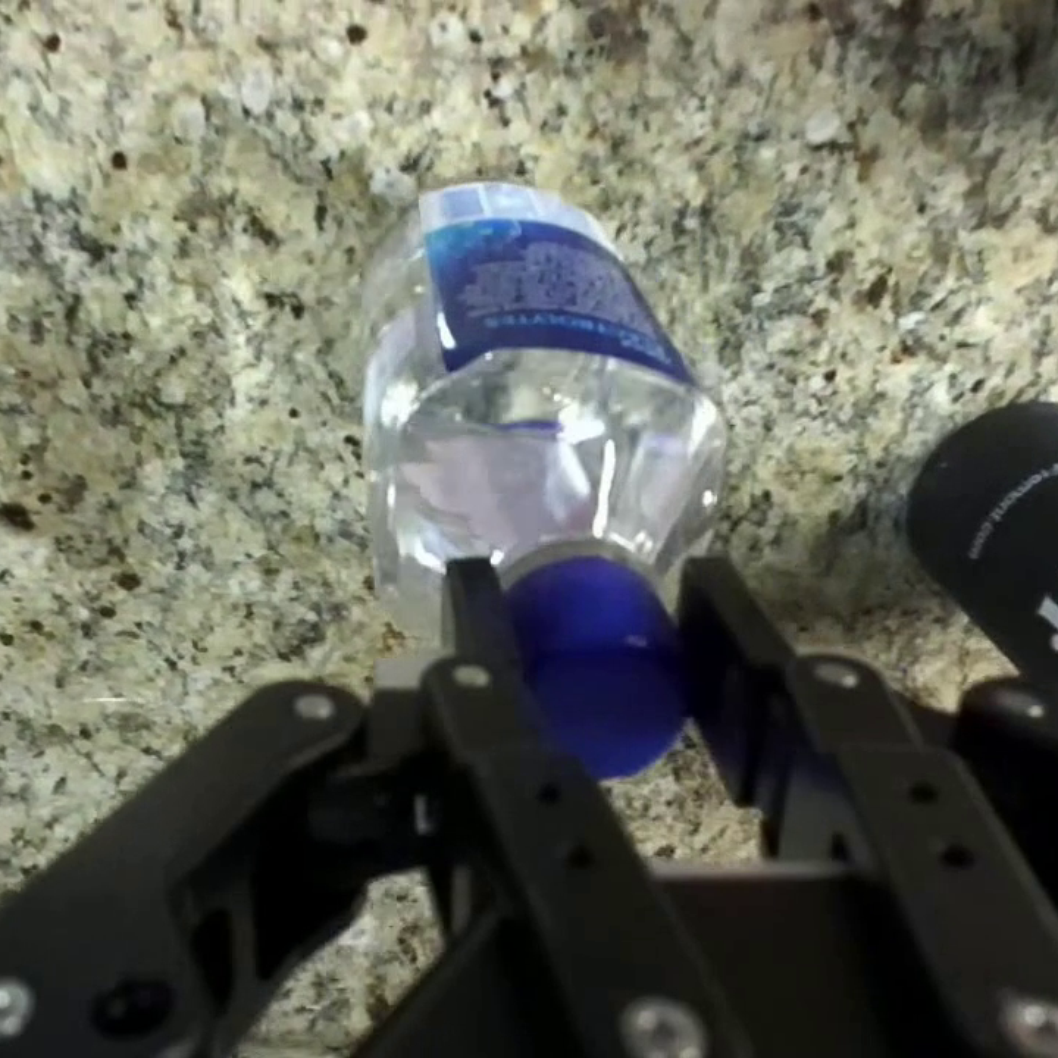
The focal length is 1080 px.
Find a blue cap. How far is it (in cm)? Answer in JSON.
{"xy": [595, 634], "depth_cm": 15.7}
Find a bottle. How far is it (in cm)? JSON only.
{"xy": [544, 420], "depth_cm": 18.7}
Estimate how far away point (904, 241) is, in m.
0.321
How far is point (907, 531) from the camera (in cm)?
36.2
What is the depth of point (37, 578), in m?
0.363
